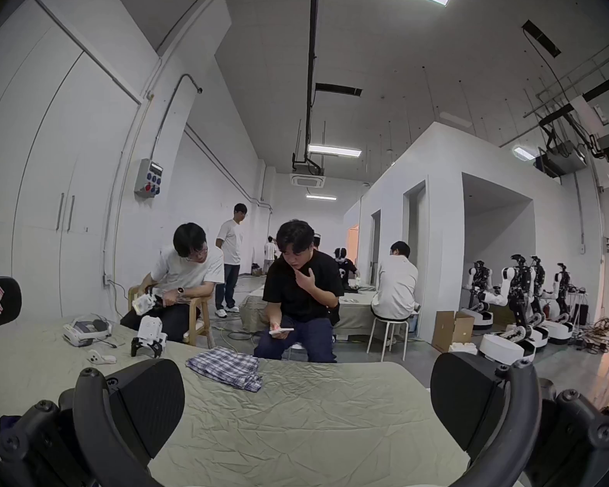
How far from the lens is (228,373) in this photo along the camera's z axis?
743 millimetres

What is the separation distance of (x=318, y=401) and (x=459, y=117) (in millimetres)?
7390

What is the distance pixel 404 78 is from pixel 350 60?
1.365 m

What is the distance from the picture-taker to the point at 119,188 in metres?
1.564

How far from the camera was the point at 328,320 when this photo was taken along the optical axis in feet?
4.411

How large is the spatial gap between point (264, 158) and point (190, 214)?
6255 millimetres

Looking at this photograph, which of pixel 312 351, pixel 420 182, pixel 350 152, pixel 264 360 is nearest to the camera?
pixel 264 360

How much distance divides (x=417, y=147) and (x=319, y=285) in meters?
3.142

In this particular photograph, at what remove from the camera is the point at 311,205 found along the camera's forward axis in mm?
9414

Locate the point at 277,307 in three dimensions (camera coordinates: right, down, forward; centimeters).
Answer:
(-17.4, 40.3, 134.0)

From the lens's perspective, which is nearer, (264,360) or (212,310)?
(264,360)

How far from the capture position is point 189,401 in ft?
1.744

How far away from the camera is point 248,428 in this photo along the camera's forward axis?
0.469m

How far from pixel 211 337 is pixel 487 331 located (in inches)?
156.31

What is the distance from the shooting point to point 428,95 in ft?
14.023

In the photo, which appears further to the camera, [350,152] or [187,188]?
[350,152]

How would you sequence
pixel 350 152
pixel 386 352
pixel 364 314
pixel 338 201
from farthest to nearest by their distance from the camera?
pixel 338 201, pixel 350 152, pixel 364 314, pixel 386 352

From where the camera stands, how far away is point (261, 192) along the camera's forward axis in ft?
31.379

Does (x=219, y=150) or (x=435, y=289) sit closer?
(x=435, y=289)

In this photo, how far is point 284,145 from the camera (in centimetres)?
821.7

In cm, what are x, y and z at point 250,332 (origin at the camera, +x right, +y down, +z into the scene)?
(-65.7, 106.9, 246.6)

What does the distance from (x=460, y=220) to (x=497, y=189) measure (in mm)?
1278

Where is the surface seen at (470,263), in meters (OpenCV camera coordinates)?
(3.953, 0.438, 4.261)
